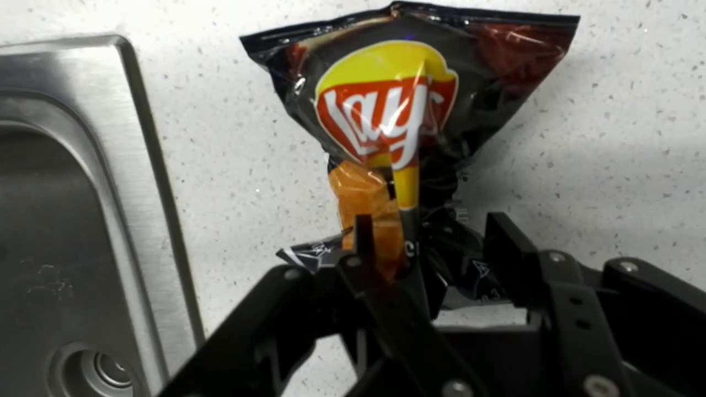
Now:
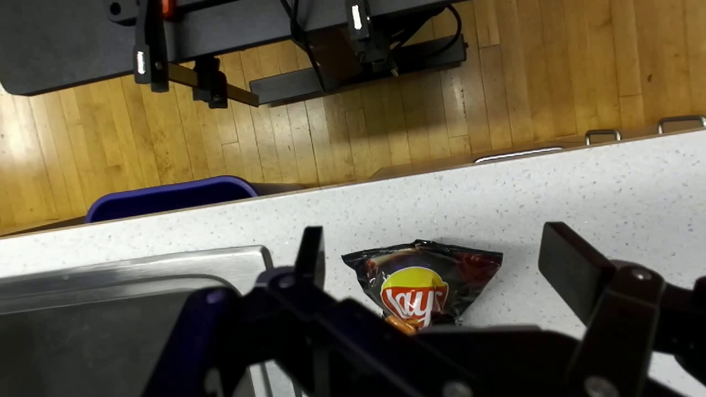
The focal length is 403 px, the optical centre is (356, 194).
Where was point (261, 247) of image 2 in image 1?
[119, 39]
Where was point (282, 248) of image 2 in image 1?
[157, 42]
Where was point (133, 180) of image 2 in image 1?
hidden
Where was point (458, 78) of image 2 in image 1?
out of view
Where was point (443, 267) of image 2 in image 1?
[450, 44]
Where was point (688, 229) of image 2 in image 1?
out of view
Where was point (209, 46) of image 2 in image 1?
out of view
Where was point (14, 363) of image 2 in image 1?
out of view
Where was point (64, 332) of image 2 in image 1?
out of view
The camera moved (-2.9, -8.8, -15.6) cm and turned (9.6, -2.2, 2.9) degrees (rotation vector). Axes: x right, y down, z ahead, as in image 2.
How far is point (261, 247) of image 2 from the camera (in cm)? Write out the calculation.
In image 1: (119, 39)
Lens distortion: small
Corrected for the turn = (119, 39) rotated by (-9.6, 2.2, -2.9) degrees = (144, 126)
Parallax in y = 126 - 247 = -121 px
Pixels from centre = 126 - 194 = -68 px
Depth = (focal length * move down - pixels from centre * move ahead) / parallax = (403 * (-8.8) - (-68) * (-15.6)) / (-121) = (-3546.4 - 1060.8) / (-121) = -4607.2 / (-121) = 38.1 cm
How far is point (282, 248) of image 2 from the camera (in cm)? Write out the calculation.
In image 1: (157, 42)
Lens distortion: small
Corrected for the turn = (157, 42) rotated by (-9.6, 2.2, -2.9) degrees = (179, 126)
Parallax in y = 126 - 248 = -122 px
Pixels from centre = 126 - 194 = -68 px
Depth = (focal length * move down - pixels from centre * move ahead) / parallax = (403 * (-8.8) - (-68) * (-15.6)) / (-122) = (-3546.4 - 1060.8) / (-122) = -4607.2 / (-122) = 37.8 cm
